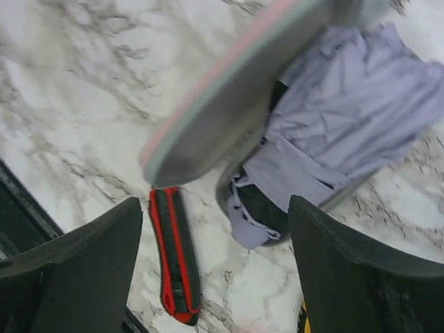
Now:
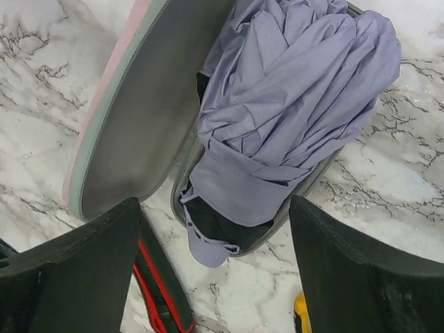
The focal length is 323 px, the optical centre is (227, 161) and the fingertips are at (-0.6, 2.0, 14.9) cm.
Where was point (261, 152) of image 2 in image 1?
[322, 155]
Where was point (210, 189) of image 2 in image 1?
[267, 179]
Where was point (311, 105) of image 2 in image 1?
[377, 125]
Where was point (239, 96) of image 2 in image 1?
[316, 105]
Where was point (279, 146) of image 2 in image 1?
[341, 152]
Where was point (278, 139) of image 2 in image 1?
[341, 147]
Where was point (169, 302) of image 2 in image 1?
[185, 280]
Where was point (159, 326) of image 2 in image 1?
[169, 301]
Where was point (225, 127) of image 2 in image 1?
[296, 128]
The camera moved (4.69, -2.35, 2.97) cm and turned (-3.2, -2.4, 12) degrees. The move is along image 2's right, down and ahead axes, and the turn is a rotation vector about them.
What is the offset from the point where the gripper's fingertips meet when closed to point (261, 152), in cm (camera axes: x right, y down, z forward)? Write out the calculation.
Match in image 1: (322, 155)
Lens distortion: small
With the camera's turn undone = (322, 155) rotated by (3.2, 2.4, -12) degrees = (332, 115)
Shift in x = 332 - 261 = 71 px
Pixels from centre = 332 - 227 = 105 px
Depth = (focal length * move right - pixels from centre * move ahead) / shift = (323 * 4.69 - 105 * 2.97) / 71 = (1514.87 - 311.85) / 71 = 1203.02 / 71 = 16.9 cm
Right of the camera = (x - centre x) * depth / focal length = (261 - 227) * 16.9 / 323 = 1.8 cm
Down from the camera = (y - centre y) * depth / focal length = (152 - 161) * 16.9 / 323 = -0.5 cm
From the fingertips = (right, down, depth) - fingertips = (1.8, -0.5, 16.9) - (-0.6, 2.0, 14.9) = (2.4, -2.5, 2.0) cm
Between the fingers? no
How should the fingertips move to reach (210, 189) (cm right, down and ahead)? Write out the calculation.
Match in image 1: (267, 179)
Lens distortion: small
With the camera's turn undone = (267, 179) rotated by (3.2, 2.4, -12) degrees = (282, 151)
Shift in x = 282 - 210 = 72 px
Pixels from centre = 282 - 227 = 55 px
Depth = (focal length * move right - pixels from centre * move ahead) / shift = (323 * 4.69 - 55 * 2.97) / 72 = (1514.87 - 163.35) / 72 = 1351.52 / 72 = 18.8 cm
Right of the camera = (x - centre x) * depth / focal length = (210 - 227) * 18.8 / 323 = -1.0 cm
Down from the camera = (y - centre y) * depth / focal length = (189 - 161) * 18.8 / 323 = 1.6 cm
From the fingertips = (right, down, depth) - fingertips = (-1.0, 1.6, 18.8) - (-0.6, 2.0, 14.9) = (-0.4, -0.4, 3.9) cm
Between the fingers? no
